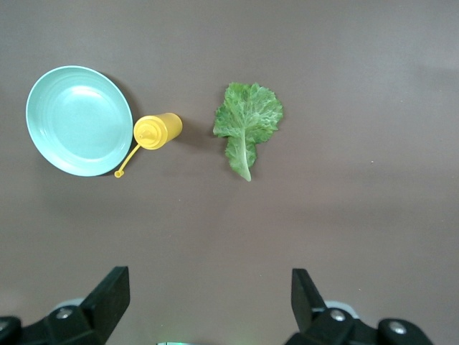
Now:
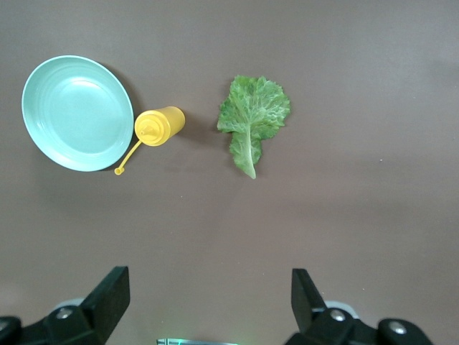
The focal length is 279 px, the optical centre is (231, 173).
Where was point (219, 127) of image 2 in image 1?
[215, 132]
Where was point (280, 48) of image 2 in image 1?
[272, 56]
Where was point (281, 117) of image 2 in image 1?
[274, 121]
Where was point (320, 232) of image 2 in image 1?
[315, 233]
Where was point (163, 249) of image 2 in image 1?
[162, 252]
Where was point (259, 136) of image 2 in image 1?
[253, 140]
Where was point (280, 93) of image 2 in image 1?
[272, 99]
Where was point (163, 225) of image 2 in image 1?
[162, 228]
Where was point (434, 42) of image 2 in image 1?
[418, 49]
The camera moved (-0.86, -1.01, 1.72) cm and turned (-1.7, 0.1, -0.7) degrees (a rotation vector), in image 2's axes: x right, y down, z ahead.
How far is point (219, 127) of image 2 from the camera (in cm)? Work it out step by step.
Same point in image 1: (215, 132)
Lens distortion: small
Without the rotation = (215, 132) rotated by (1.7, -0.1, 0.7) degrees = (215, 123)
Disparity in x = 215 - 219 = -4 px, too small to triangulate
Estimated depth ≈ 48.5 cm
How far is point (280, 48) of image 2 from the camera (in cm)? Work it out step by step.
Same point in image 1: (272, 56)
Lens distortion: small
Without the rotation = (272, 56) rotated by (1.7, -0.1, 0.7) degrees = (274, 47)
Disparity in x = 274 - 280 = -6 px, too small to triangulate
Estimated depth ≈ 46.3 cm
